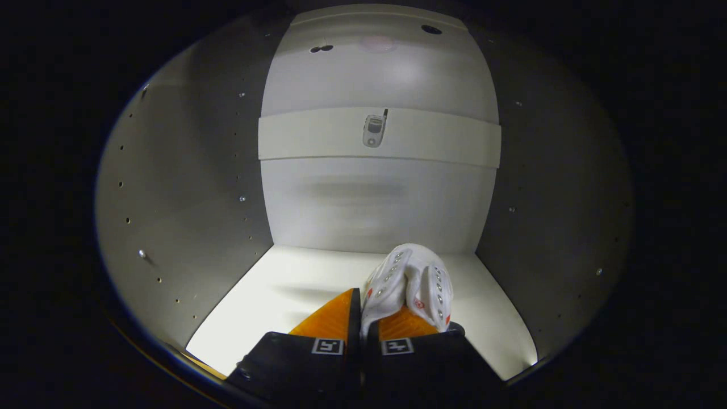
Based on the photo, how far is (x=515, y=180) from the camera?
17.3 centimetres

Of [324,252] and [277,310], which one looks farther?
[324,252]

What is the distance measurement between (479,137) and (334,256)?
0.28 m

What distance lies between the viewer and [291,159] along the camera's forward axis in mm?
222

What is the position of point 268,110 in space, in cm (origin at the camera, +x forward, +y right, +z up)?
(19.5, -13.9, 16.2)

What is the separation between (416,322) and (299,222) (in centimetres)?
22.5

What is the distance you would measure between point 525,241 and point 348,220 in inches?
9.09

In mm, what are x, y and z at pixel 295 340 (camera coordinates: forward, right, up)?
(60, -33, -67)

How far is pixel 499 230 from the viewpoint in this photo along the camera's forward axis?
0.686 ft

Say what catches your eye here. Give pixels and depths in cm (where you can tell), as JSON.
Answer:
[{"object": "shoe cabinet", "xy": [187, 187]}, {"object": "cabinet floor", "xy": [295, 284], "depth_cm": 20.0}, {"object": "white shoe", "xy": [409, 282]}]

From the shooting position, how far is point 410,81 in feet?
0.58

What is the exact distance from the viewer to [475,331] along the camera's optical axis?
126mm

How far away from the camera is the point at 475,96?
0.575 feet

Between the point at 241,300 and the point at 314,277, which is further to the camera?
the point at 314,277

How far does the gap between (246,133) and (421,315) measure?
28.1 centimetres

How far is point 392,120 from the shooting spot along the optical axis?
0.20 meters

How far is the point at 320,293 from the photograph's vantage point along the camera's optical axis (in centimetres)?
18.9

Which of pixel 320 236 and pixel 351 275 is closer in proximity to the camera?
pixel 351 275
